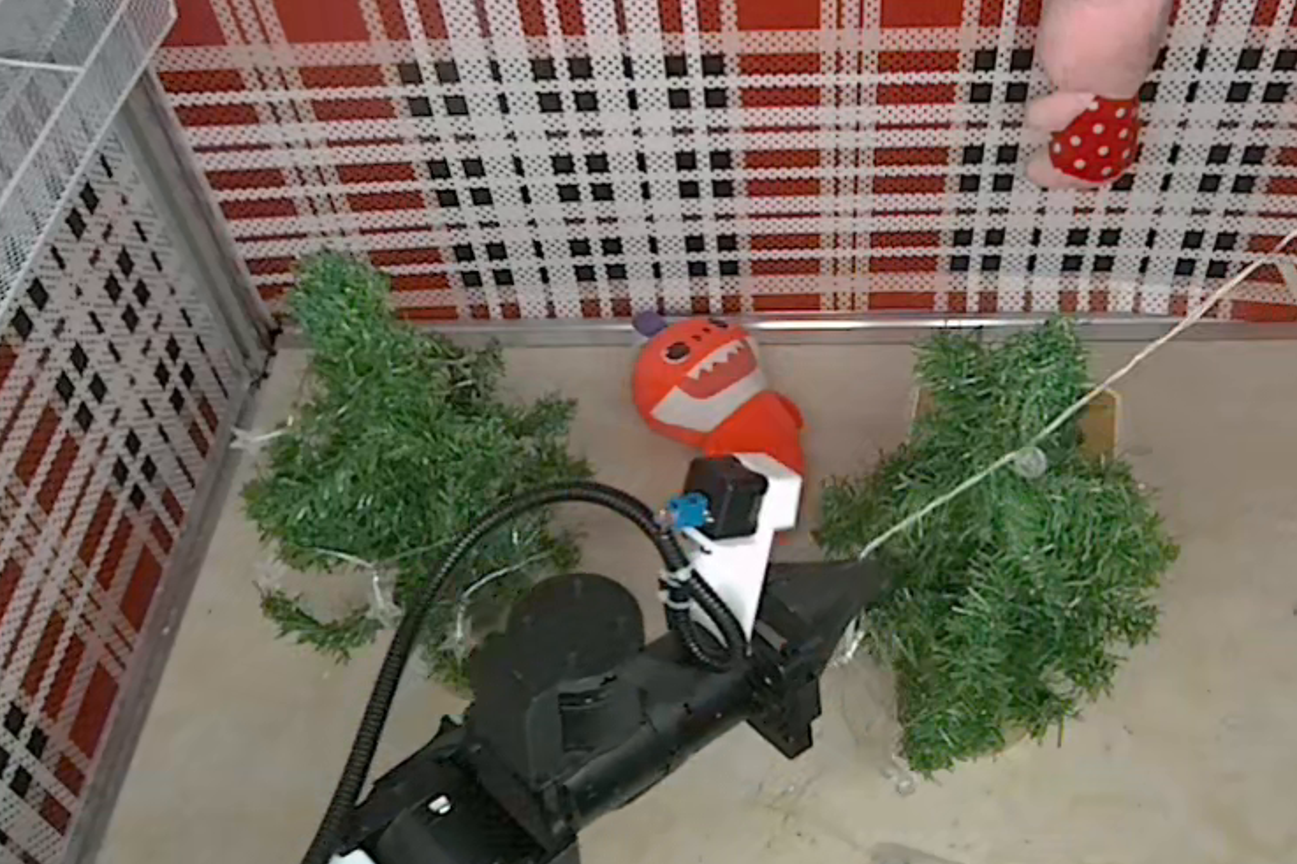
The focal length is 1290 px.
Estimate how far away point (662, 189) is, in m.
1.174
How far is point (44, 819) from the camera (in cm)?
94.7
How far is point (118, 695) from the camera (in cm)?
104.6
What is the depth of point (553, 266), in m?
1.245
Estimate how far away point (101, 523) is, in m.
1.026
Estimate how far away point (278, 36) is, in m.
1.032
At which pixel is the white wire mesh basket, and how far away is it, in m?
(62, 64), 0.816 m
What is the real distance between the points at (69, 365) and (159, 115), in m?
0.228
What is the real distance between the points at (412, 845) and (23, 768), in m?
0.562
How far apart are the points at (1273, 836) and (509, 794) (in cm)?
58.6
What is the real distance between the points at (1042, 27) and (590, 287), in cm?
51.9
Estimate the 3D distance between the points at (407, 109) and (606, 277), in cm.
24.9
